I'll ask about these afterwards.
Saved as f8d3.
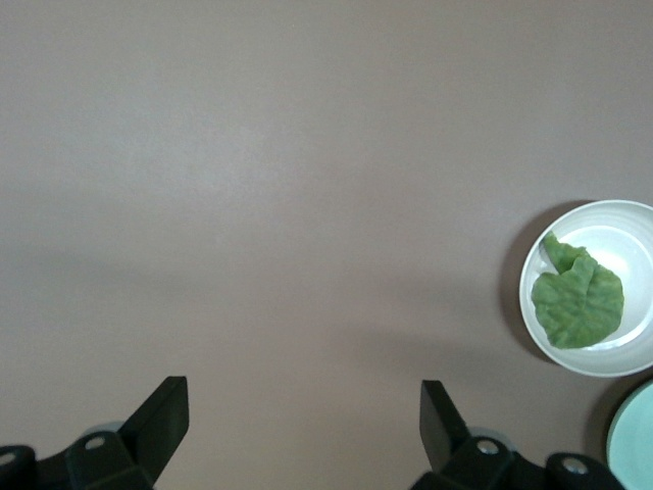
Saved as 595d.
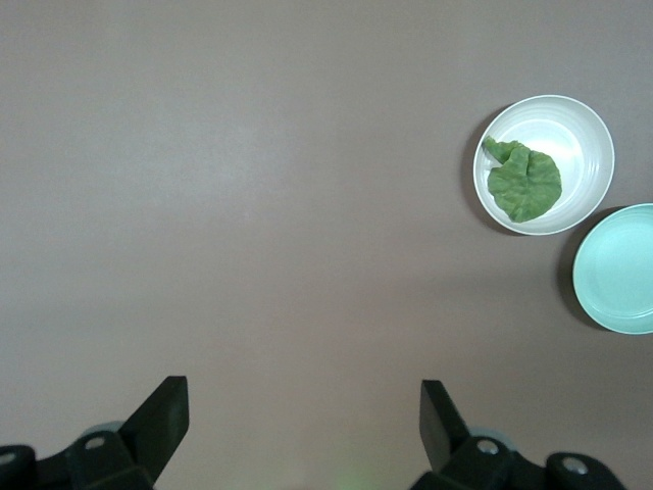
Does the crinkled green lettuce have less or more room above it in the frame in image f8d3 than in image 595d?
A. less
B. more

B

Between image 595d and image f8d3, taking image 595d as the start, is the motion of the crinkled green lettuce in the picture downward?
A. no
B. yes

B

